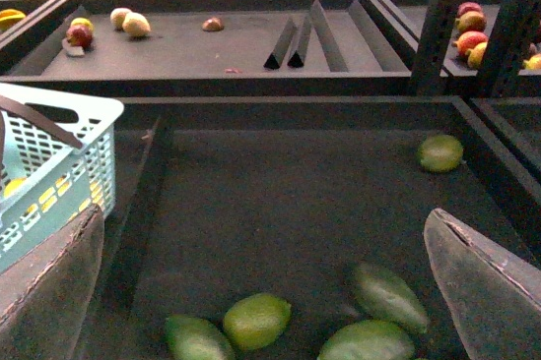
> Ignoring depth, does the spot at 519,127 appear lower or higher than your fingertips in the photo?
In the photo, the spot at 519,127 appears higher than the fingertips.
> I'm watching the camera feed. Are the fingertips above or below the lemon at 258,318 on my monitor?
In the camera image, the fingertips are above the lemon at 258,318.
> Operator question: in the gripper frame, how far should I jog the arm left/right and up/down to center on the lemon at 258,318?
It's 0.9 inches to the right and 13.2 inches down in the gripper's frame.
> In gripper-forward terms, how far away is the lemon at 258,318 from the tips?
It's 8.0 inches.
